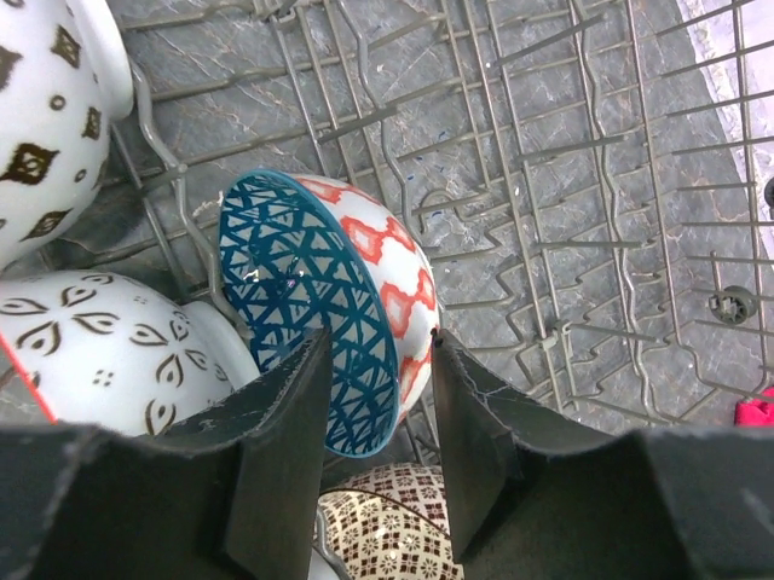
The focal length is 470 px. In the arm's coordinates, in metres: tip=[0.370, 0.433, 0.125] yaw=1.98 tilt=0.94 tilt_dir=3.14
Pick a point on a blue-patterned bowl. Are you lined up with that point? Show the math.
Blue-patterned bowl: pixel (296, 277)
Where the gripper would land if it went straight down: (381, 344)
Offset right in the picture ≈ 0.004 m
Offset up in the picture ≈ 0.020 m
Picture right, in the arm's axes = (cos(yaw), sin(yaw)) = (cos(1.98), sin(1.98)) = (-0.398, 0.917)
Picture up, in the arm's axes = (-sin(yaw), cos(yaw)) = (-0.917, -0.398)
Move = offset right * picture right + offset up * picture up = 0.004 * (-0.398, 0.917) + 0.020 * (-0.917, -0.398) = (-0.020, -0.004) m
New position = tip + move = (0.370, 0.433) + (-0.020, -0.004) = (0.350, 0.429) m
Distance to move = sqrt((-0.020)^2 + (-0.004)^2) = 0.02040 m
Lined up (within 0.02 m)? 0.02040 >= 0.02, so no
